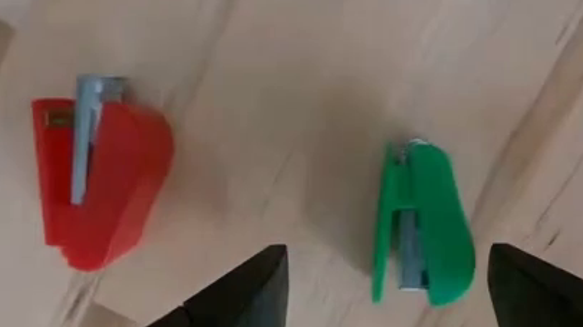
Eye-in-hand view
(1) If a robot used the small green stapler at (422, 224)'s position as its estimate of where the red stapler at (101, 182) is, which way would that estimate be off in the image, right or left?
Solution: right
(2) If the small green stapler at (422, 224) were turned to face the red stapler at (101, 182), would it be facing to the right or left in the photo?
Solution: left
